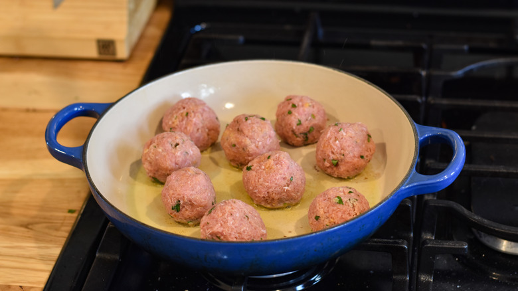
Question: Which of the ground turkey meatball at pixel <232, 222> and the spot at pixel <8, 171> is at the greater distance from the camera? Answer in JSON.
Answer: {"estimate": "spot at pixel <8, 171>"}

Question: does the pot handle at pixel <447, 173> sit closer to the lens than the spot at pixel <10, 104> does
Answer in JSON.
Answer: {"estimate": true}

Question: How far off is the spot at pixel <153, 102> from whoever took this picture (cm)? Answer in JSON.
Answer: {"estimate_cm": 81.0}

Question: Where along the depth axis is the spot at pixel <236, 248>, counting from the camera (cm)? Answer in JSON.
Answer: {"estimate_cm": 60.1}

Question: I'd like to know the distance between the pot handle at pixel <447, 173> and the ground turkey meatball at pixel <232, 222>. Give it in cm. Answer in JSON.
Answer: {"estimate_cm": 17.8}

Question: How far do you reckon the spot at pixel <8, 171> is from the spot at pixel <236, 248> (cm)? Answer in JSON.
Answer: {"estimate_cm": 30.5}

